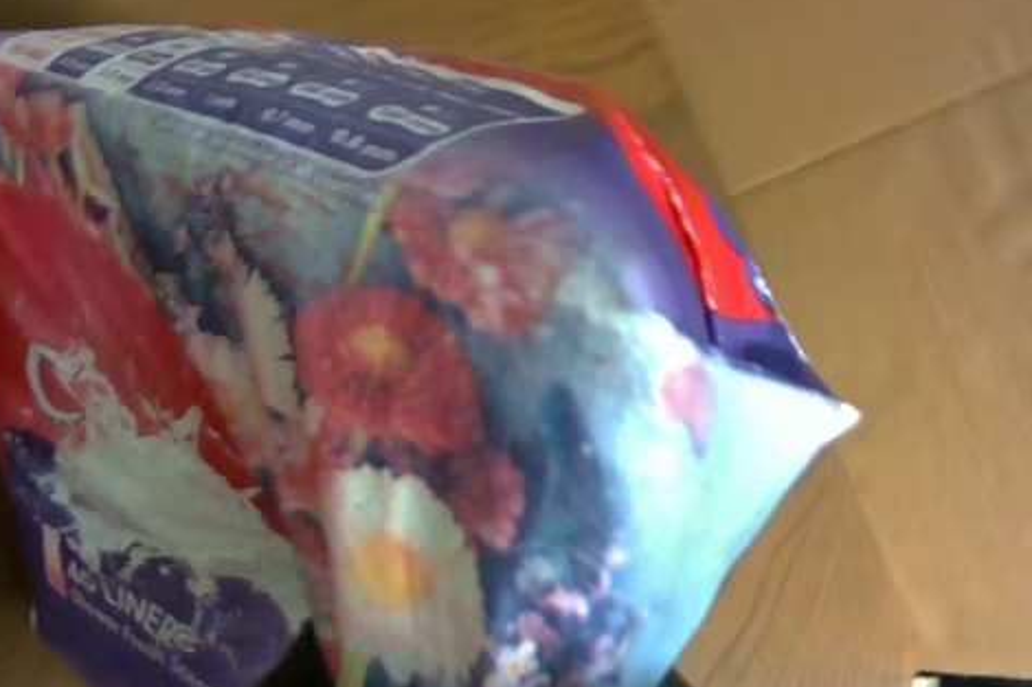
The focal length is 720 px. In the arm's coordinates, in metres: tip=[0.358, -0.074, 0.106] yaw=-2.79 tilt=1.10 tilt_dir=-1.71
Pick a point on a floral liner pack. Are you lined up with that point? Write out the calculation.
Floral liner pack: pixel (416, 409)
Where the gripper would land if it went straight down: (148, 644)
Error right in the picture: about -0.030 m, ignoring height (the point only appears right of the landing spot because of the viewpoint)
Error up in the picture: about 0.011 m
Picture right, in the arm's axes = (cos(yaw), sin(yaw)) = (cos(-2.79), sin(-2.79)) = (-0.939, -0.344)
Picture up, in the arm's axes = (-sin(yaw), cos(yaw)) = (0.344, -0.939)
Move = error right * picture right + error up * picture up = -0.030 * (-0.939, -0.344) + 0.011 * (0.344, -0.939) = (0.032, 0.000) m
Goal = tip + move = (0.358, -0.074) + (0.032, 0.000) = (0.390, -0.074) m
Length of the move = sqrt(0.032^2 + 0.000^2) = 0.032 m
Lined up (within 0.02 m)? 0.032 >= 0.02, so no
